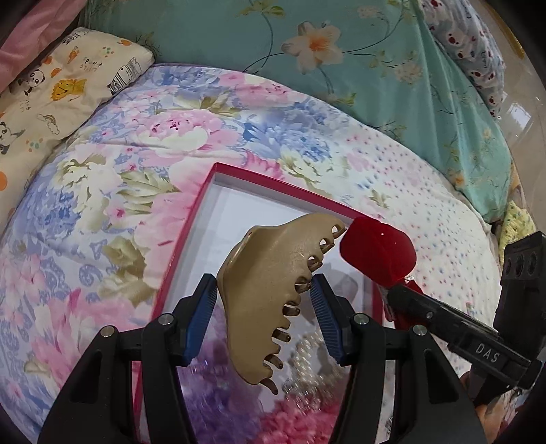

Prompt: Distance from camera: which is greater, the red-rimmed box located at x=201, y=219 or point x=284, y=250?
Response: Farther: the red-rimmed box located at x=201, y=219

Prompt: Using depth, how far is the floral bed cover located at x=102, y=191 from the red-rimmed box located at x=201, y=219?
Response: Just about 12.1 centimetres.

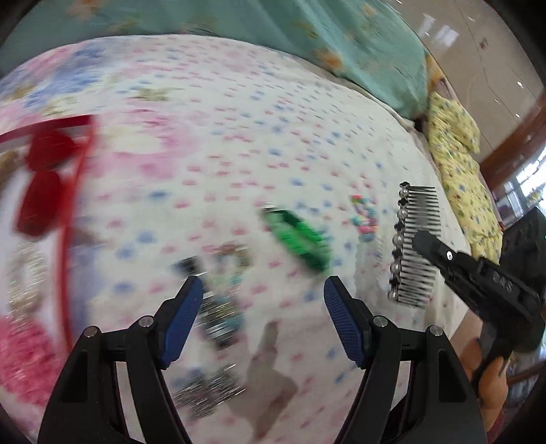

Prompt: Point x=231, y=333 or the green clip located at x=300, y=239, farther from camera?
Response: That's the green clip located at x=300, y=239.

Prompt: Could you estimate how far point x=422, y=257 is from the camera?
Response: Looks like 14.0 centimetres.

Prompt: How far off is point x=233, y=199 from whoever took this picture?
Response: Approximately 21.3 centimetres.

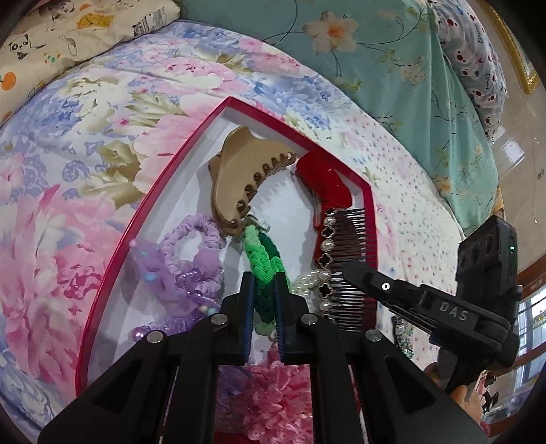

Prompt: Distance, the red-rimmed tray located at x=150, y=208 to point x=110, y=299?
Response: About 6.6 centimetres.

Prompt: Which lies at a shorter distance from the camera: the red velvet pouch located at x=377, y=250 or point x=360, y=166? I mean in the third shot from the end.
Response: The red velvet pouch located at x=377, y=250.

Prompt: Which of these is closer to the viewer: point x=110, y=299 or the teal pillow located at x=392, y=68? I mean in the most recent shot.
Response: point x=110, y=299

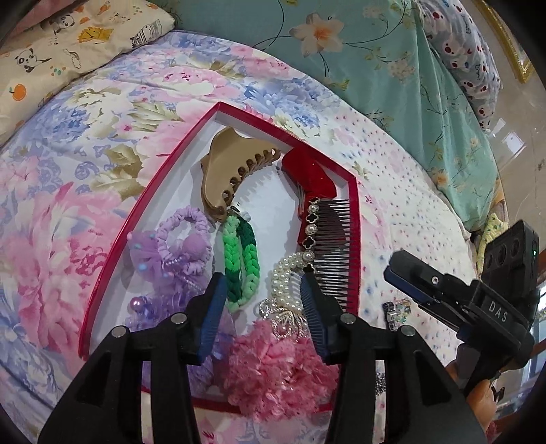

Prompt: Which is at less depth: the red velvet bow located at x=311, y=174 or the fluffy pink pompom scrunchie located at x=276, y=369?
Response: That's the fluffy pink pompom scrunchie.

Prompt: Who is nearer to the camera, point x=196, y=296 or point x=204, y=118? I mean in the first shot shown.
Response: Point x=196, y=296.

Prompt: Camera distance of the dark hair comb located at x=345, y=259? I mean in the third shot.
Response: Approximately 17.3 centimetres.

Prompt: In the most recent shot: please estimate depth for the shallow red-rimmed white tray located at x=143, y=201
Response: That's 14.1 centimetres.

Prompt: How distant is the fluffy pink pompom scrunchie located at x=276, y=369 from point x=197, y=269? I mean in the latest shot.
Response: They're about 9.0 centimetres apart.

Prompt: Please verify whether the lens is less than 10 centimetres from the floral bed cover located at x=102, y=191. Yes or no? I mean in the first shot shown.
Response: No

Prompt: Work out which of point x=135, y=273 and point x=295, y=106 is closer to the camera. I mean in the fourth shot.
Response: Point x=135, y=273, it seems.

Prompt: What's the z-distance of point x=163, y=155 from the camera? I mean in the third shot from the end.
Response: I'd estimate 20.4 centimetres.

